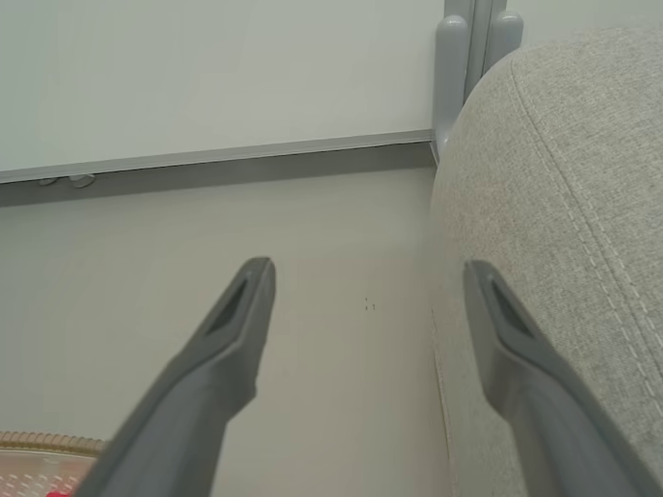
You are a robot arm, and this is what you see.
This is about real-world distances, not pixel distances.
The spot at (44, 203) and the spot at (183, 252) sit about 295 millimetres from each other.
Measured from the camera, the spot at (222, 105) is 646 millimetres away.
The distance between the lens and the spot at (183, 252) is 663 millimetres.
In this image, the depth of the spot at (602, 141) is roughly 208 millimetres.
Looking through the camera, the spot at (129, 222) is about 720 millimetres away.
